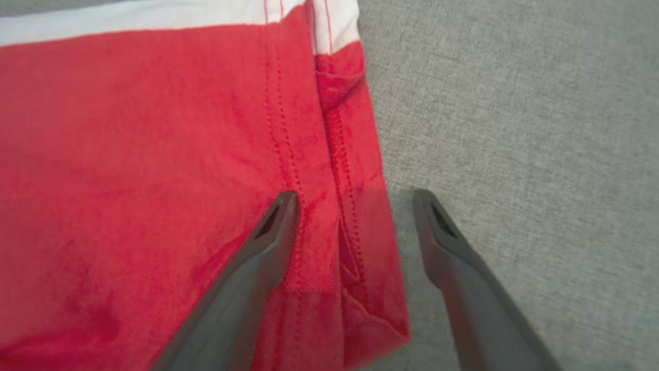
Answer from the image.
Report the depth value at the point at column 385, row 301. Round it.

10 cm

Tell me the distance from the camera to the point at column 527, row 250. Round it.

10 cm

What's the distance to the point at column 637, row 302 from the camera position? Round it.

9 cm

